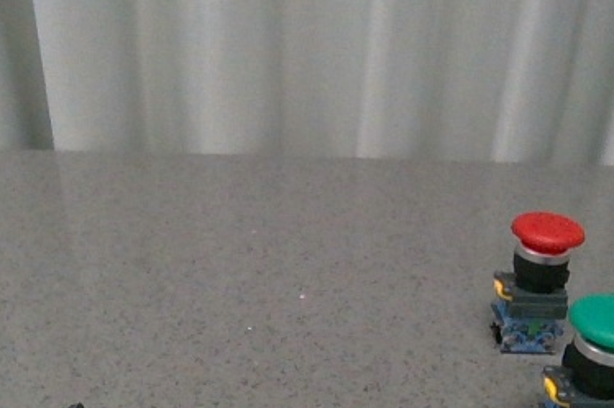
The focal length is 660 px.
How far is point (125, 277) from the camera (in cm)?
45.3
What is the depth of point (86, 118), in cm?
67.1
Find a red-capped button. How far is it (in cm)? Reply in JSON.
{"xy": [547, 233], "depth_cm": 35.0}
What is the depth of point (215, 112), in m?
0.661
